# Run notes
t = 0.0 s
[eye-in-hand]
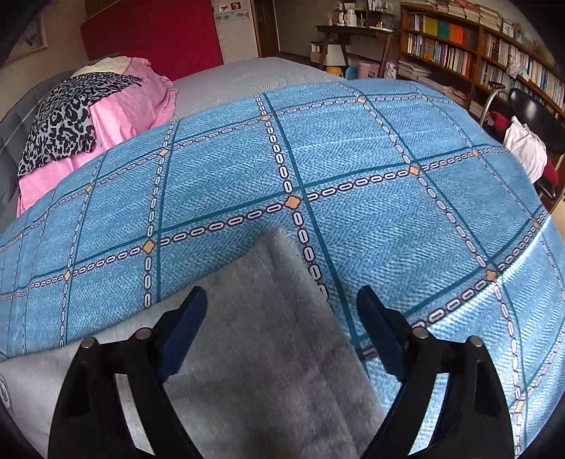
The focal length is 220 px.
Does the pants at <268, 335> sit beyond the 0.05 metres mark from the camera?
yes
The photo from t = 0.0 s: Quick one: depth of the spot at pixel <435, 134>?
0.200 metres
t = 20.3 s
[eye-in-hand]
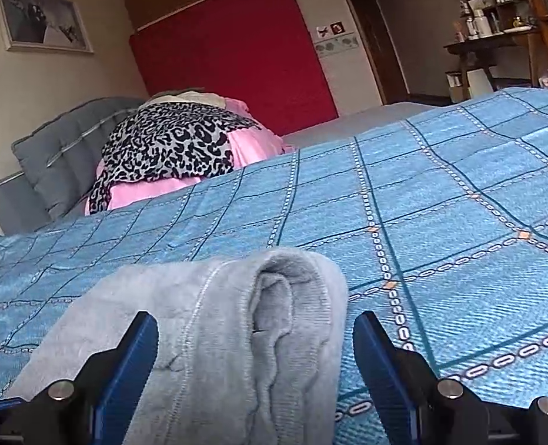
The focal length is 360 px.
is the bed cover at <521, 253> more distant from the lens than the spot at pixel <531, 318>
yes
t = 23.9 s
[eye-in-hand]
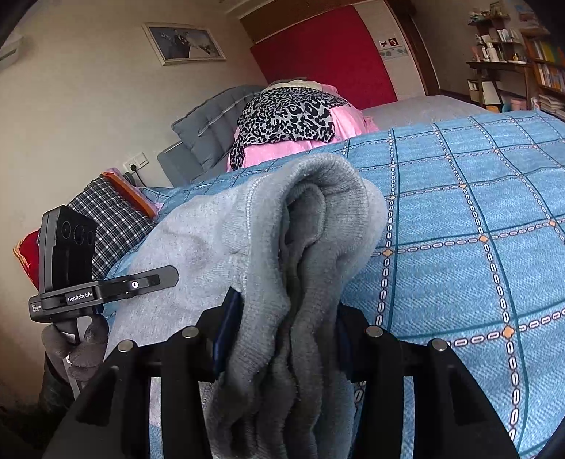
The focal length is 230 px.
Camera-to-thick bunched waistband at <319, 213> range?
0.107 metres
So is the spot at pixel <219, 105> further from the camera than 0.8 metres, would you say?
yes
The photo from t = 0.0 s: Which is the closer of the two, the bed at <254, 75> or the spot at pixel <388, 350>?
the spot at pixel <388, 350>
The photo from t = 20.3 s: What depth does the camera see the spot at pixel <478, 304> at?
0.204 metres
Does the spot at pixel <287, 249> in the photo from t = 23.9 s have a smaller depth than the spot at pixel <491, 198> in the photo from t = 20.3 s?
yes
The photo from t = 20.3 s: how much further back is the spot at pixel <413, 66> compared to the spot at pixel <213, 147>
3.363 metres
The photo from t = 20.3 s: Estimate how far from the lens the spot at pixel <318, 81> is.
3.474 metres
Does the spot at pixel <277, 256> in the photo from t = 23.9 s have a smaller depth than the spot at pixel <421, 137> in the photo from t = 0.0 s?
yes
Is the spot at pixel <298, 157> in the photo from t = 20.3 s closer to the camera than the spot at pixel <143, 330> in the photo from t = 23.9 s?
no
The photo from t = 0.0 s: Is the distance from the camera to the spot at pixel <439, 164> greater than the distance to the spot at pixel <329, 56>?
no
